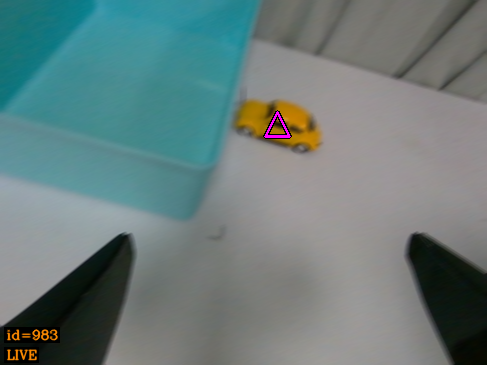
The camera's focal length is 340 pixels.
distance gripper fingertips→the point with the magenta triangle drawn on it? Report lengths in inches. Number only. 12.0
